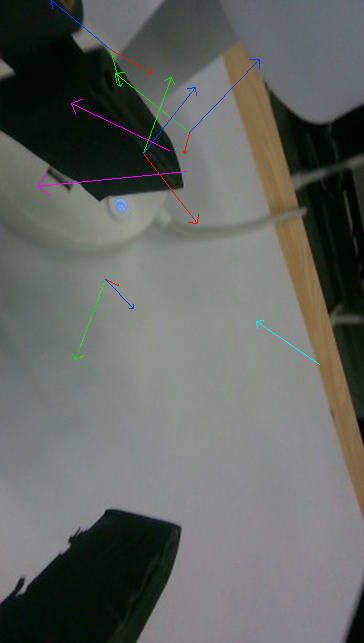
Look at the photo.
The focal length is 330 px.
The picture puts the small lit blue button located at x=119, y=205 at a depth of 18 cm.
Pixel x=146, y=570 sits 7 cm from the camera.
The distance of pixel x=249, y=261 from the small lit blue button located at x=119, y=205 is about 16 cm.
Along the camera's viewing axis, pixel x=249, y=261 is 31 cm out.
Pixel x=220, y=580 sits 28 cm from the camera.
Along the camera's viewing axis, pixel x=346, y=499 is 46 cm out.
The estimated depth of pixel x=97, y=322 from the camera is 21 cm.
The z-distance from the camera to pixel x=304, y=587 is 38 cm.
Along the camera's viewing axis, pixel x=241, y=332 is 30 cm out.
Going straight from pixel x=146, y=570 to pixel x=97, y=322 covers 15 cm.
